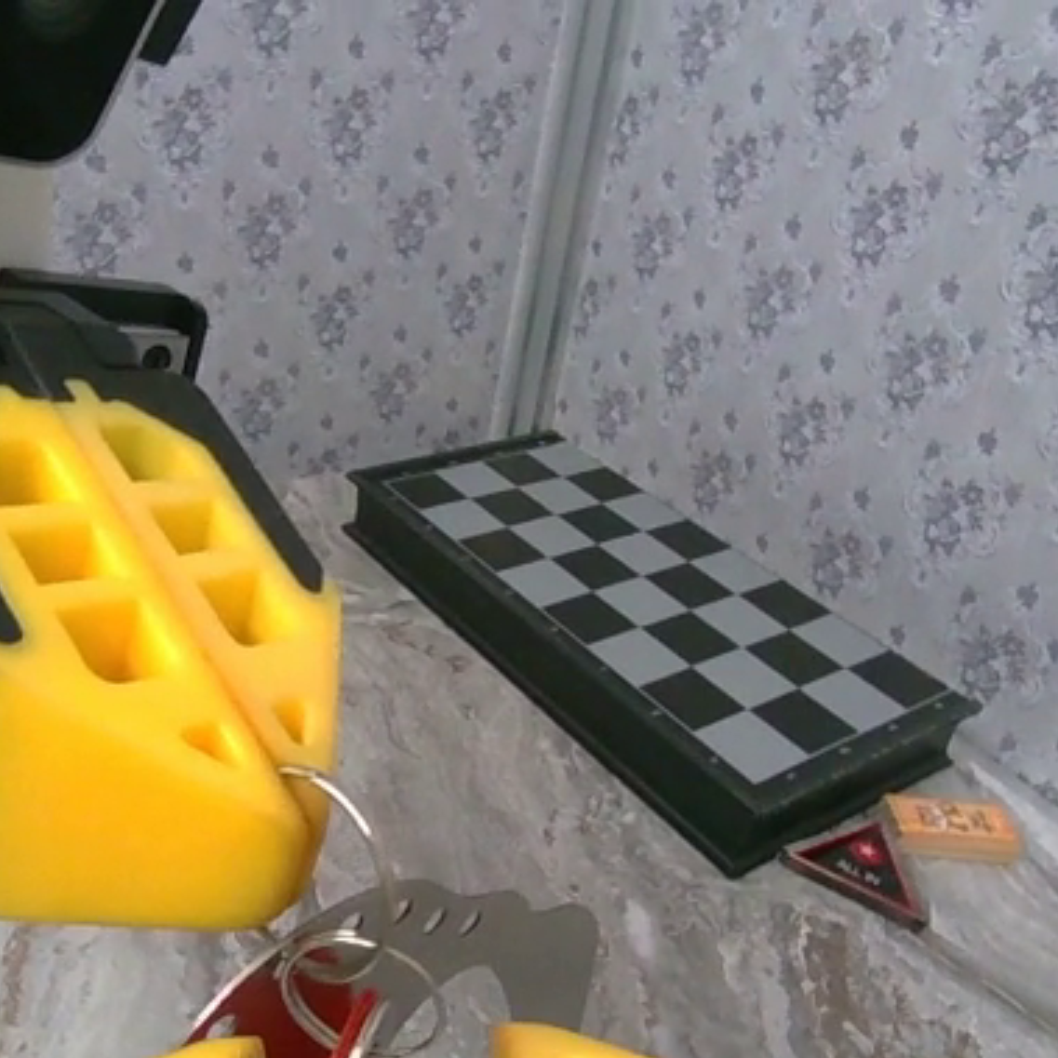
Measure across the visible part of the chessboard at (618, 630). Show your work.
Physical size ~ 36.8 cm
Edges: (376, 466), (870, 802)
Size in pixels = sqrt((870 - 376)**2 + (802 - 466)**2) = 597 px
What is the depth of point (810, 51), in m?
0.64
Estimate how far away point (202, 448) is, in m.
0.14
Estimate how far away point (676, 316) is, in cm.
77.5
